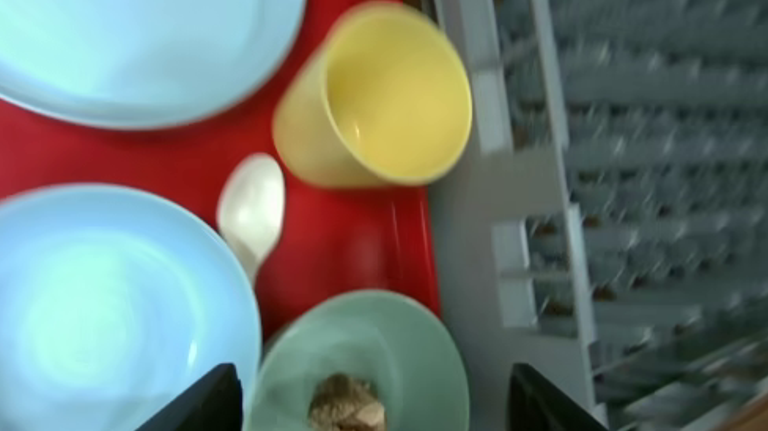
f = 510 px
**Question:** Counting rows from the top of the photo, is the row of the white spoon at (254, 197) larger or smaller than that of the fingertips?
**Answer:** Smaller

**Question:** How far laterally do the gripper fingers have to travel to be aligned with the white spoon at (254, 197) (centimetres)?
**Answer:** Left: 6.1 centimetres

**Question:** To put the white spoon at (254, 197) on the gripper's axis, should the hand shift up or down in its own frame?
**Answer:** Down

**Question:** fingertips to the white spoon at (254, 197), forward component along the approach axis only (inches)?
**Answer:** 6.2 inches

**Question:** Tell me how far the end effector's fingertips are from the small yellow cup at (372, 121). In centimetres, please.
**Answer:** 20.5 centimetres

